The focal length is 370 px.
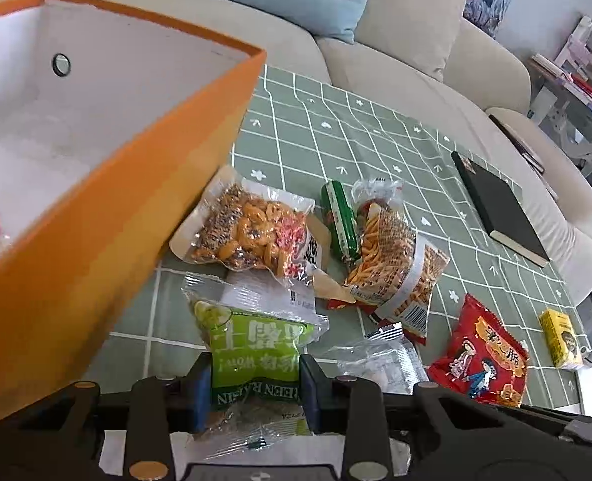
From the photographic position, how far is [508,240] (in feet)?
1.541

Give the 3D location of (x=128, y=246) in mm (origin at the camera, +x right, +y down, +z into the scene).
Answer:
(-73, 2, 152)

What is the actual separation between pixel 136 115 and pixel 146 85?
3.0cm

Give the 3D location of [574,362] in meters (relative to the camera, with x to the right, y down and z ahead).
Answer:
(0.336, 0.133, 0.335)

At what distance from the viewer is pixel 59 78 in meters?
0.269

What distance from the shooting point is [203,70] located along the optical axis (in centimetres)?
24.8

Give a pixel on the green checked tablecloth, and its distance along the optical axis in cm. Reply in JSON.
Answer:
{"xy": [358, 140], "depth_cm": 47.7}

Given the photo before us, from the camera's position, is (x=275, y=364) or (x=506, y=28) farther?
(x=506, y=28)

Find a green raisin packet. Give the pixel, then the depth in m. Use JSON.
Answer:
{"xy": [258, 335], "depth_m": 0.137}

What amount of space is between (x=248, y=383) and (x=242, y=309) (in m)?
0.030

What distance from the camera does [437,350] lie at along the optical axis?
27.5 cm

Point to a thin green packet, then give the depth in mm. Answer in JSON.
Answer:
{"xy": [338, 220], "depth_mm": 304}

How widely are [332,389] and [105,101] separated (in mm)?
296

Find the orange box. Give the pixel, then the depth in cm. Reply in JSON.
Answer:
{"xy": [58, 265], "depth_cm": 9.3}

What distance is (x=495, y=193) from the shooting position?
55.3 centimetres

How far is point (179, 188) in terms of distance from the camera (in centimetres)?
18.9

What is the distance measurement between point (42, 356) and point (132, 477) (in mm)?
76

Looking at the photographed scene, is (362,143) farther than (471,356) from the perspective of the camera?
Yes

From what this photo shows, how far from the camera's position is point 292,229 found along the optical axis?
0.253 m

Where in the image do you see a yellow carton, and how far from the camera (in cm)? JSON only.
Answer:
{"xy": [561, 338], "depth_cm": 35.1}

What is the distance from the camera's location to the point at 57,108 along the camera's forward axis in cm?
28.1

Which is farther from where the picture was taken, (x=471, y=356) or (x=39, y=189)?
(x=471, y=356)
